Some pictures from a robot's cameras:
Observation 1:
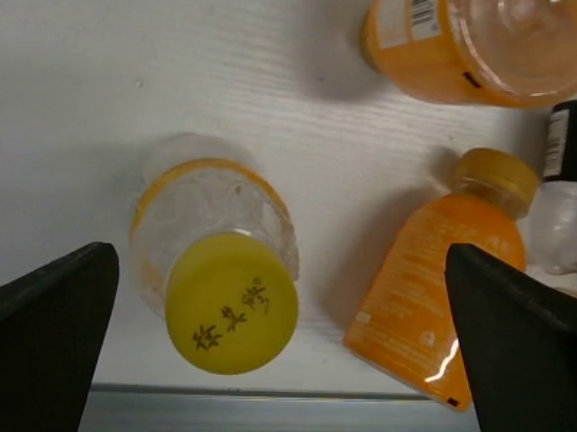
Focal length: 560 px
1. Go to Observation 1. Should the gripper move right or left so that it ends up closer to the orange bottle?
Right.
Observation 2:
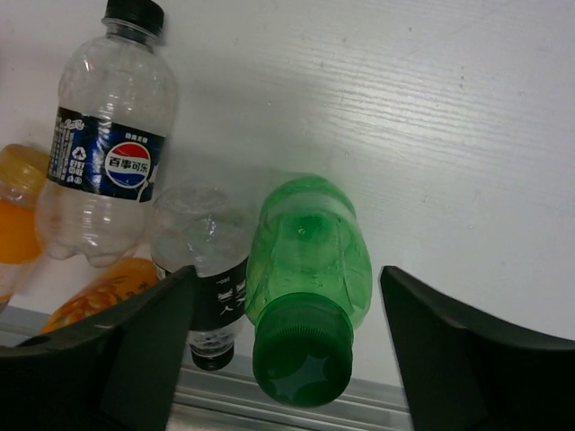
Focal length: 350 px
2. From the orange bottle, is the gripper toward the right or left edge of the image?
Right.
